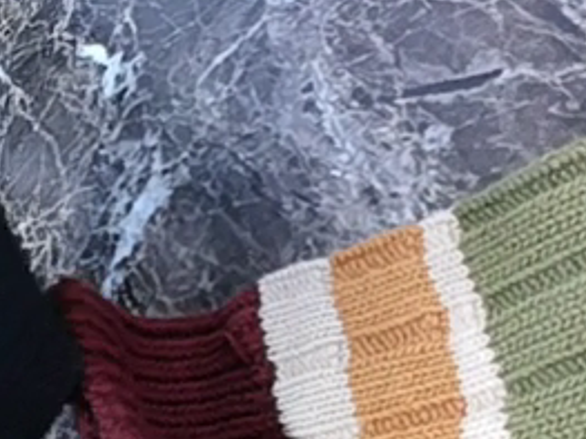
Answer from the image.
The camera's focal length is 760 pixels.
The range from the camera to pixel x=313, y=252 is 12.0 cm.
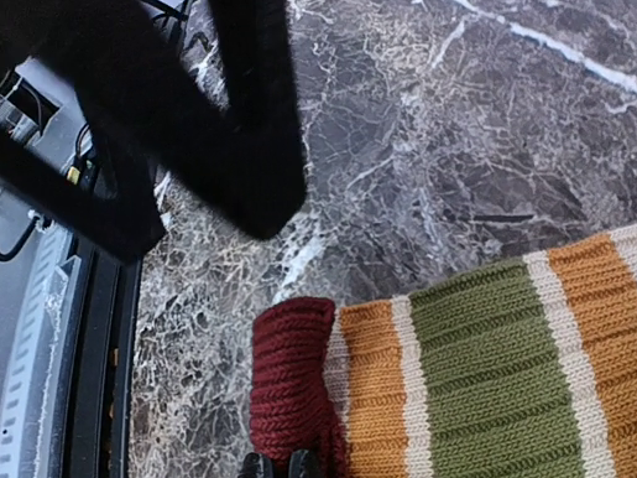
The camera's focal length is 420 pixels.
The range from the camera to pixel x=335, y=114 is 17.3 cm.
